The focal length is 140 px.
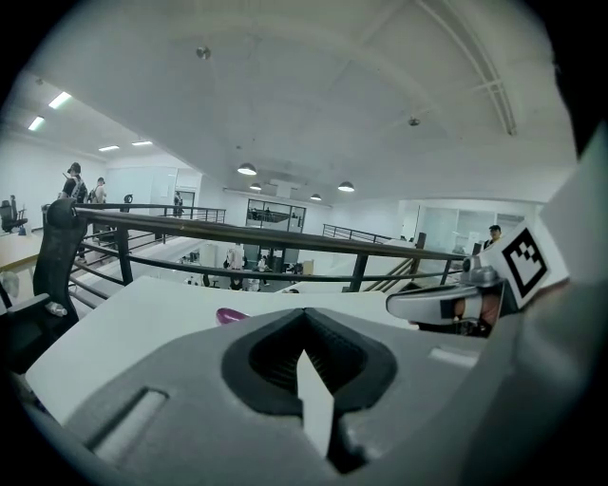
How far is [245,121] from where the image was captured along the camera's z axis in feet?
10.179

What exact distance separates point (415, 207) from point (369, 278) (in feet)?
18.744

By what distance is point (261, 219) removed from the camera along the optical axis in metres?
7.449

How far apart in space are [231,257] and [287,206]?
4.249m

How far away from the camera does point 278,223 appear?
766.6cm

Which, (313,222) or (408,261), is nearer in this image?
(408,261)

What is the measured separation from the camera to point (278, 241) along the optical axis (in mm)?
671

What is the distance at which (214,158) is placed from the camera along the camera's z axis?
4087mm

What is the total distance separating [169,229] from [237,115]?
4.140m

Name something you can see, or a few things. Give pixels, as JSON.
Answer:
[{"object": "eggplant", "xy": [232, 315]}]

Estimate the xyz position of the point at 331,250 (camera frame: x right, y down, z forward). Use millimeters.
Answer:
(146, 50, 747)

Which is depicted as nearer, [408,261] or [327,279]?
[327,279]

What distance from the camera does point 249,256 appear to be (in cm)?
829.2

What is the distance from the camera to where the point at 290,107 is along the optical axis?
8.585 feet

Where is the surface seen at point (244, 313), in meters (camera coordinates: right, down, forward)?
(-0.201, 0.251, 0.440)

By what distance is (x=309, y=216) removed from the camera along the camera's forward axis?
779.5 cm

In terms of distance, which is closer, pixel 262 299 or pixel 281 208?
pixel 262 299

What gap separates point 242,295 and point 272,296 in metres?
0.123
